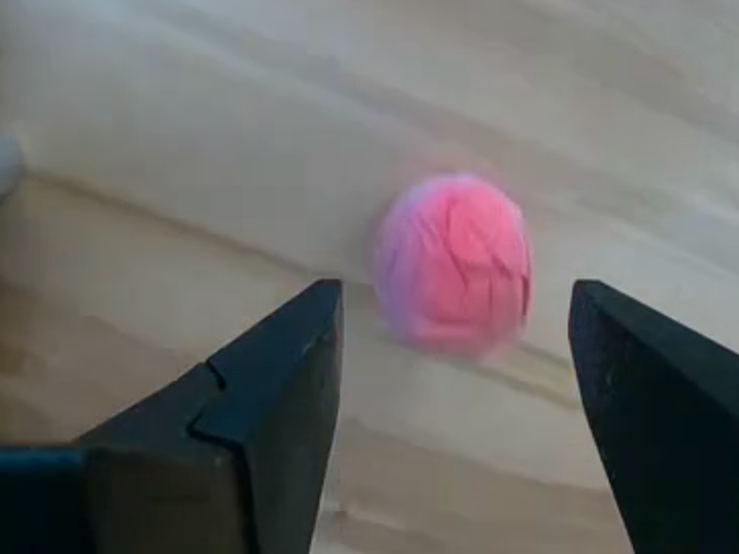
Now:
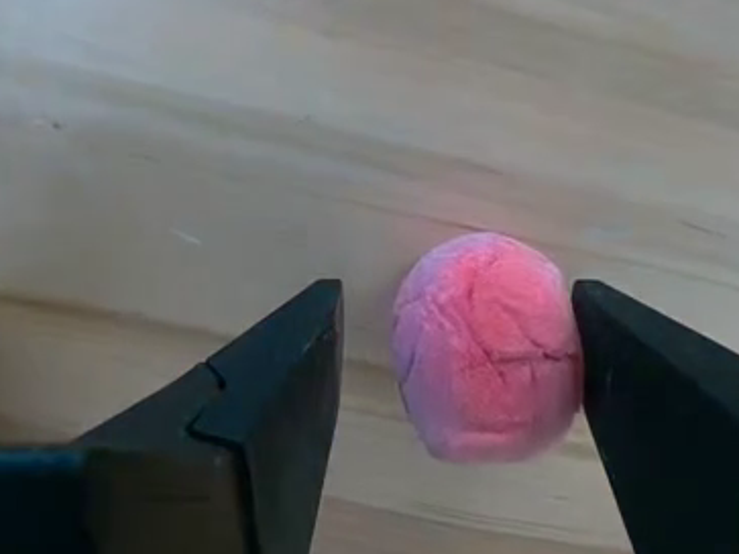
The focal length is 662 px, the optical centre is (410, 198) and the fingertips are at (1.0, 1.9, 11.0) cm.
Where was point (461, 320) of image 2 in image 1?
[438, 234]
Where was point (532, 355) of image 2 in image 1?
[492, 268]
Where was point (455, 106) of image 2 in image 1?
[453, 66]
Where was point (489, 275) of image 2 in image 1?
[465, 206]
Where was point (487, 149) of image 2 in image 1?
[475, 106]
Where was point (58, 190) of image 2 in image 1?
[108, 92]
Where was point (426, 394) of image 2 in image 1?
[401, 289]
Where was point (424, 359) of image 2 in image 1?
[403, 262]
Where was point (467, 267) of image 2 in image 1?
[448, 197]
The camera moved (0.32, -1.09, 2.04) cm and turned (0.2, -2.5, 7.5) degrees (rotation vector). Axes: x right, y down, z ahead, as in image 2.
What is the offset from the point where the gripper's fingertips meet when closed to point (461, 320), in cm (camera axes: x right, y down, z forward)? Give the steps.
Match in image 1: (438, 234)
Lens distortion: small
With the camera's turn undone = (438, 234) rotated by (-0.2, 2.5, -7.5) degrees = (472, 231)
Parallax in y = 231 - 320 = -89 px
Pixels from centre = 231 - 198 = 33 px
Depth = (focal length * move down - pixels from centre * move ahead) / parallax = (662 * (-1.09) - 33 * 2.04) / (-89) = (-721.58 - 67.32) / (-89) = -788.9 / (-89) = 8.9 cm
Right of the camera = (x - centre x) * depth / focal length = (461 - 410) * 8.9 / 662 = 0.7 cm
Down from the camera = (y - centre y) * depth / focal length = (320 - 198) * 8.9 / 662 = 1.6 cm
Offset = (right, down, depth) - fingertips = (0.7, 1.6, 8.9) - (1.0, 1.9, 11.0) = (-0.3, -0.3, -2.1) cm
Would the fingertips close on that exact spot? yes
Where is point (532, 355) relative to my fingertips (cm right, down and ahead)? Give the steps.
Match in image 1: (492, 268)
Lens distortion: small
With the camera's turn undone = (492, 268) rotated by (-0.2, 2.5, -7.5) degrees = (530, 258)
Parallax in y = 258 - 355 = -97 px
Pixels from centre = 258 - 198 = 60 px
Depth = (focal length * move down - pixels from centre * move ahead) / parallax = (662 * (-1.09) - 60 * 2.04) / (-97) = (-721.58 - 122.4) / (-97) = -843.98 / (-97) = 8.7 cm
Right of the camera = (x - centre x) * depth / focal length = (532 - 410) * 8.7 / 662 = 1.6 cm
Down from the camera = (y - centre y) * depth / focal length = (355 - 198) * 8.7 / 662 = 2.1 cm
Offset = (right, down, depth) - fingertips = (1.6, 2.1, 8.7) - (1.0, 1.9, 11.0) = (0.6, 0.2, -2.3) cm
Would the fingertips close on that exact spot? yes
